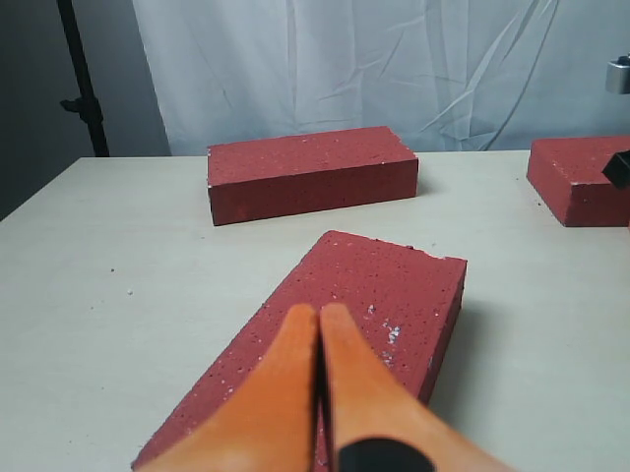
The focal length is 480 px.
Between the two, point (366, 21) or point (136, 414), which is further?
point (366, 21)

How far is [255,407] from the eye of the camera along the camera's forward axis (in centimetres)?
7.3

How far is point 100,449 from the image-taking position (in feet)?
1.012

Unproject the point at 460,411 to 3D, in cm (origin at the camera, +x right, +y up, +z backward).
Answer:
(9.6, -12.9, -31.9)

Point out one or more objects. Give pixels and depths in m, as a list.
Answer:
- angled brick (394,285): 0.357 m

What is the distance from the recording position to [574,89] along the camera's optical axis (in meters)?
0.673

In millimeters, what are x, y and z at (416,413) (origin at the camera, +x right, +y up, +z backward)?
(15, -29, -71)

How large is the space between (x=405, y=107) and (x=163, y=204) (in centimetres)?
36.5

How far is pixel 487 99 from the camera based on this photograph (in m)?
0.691

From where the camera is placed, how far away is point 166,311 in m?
0.421

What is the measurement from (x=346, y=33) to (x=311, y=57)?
5.7cm

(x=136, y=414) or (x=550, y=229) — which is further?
(x=550, y=229)

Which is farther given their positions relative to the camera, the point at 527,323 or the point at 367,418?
the point at 527,323

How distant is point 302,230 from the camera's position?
0.523 m

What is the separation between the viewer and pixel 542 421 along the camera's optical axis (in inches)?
12.22

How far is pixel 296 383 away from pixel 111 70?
783 mm

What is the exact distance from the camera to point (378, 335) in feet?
1.032

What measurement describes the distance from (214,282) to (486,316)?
0.789 ft
